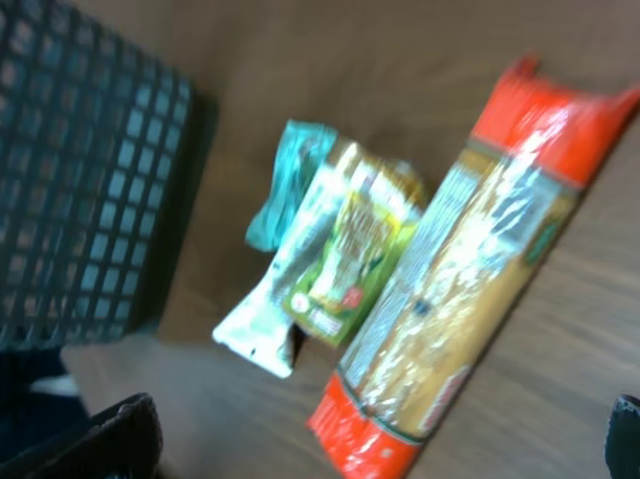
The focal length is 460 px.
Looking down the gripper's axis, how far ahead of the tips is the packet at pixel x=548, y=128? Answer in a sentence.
Along where the gripper points, the separation between its tips and the packet at pixel x=548, y=128 is 7.7 inches.
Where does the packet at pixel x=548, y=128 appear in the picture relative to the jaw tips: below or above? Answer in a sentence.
The packet at pixel x=548, y=128 appears above the jaw tips in the picture.
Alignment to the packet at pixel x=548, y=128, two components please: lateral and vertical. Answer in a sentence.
The in-plane displacement between the gripper axis and the packet at pixel x=548, y=128 amounts to 3.7 inches to the right and 1.1 inches up.
